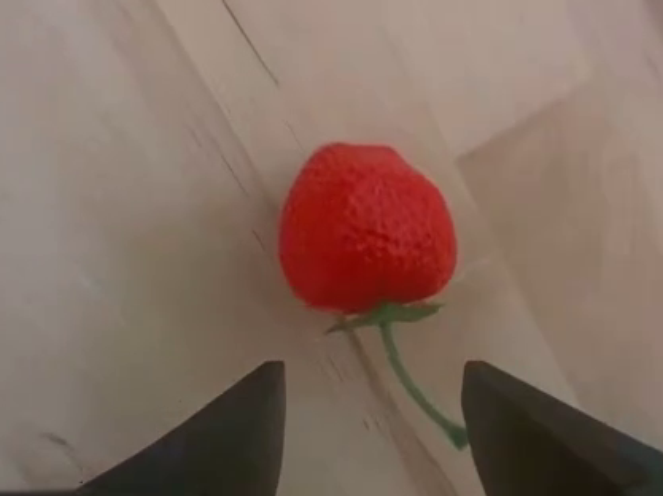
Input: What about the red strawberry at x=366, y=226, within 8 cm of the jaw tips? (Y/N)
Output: Y.
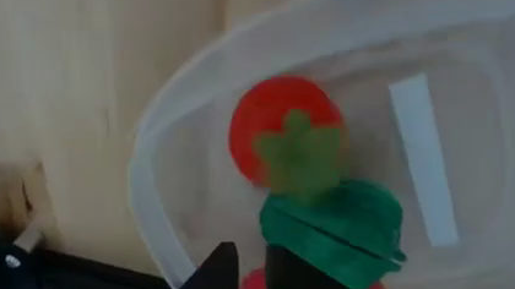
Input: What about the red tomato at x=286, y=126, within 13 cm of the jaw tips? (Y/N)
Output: Y.
